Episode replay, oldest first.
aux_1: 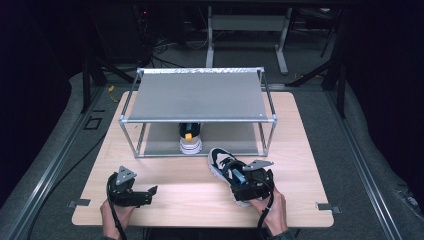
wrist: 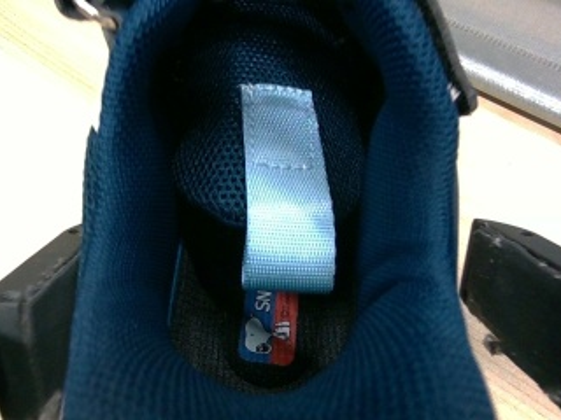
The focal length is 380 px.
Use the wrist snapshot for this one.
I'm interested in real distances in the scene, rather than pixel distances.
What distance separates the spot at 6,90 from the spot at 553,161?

9.7 inches

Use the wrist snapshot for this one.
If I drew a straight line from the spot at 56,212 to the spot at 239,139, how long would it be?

That's roughly 4.6 inches.

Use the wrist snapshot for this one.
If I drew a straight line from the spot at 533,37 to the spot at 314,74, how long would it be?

Close to 6.4 inches.

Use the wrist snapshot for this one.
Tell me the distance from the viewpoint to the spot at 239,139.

Approximately 2.7 inches.

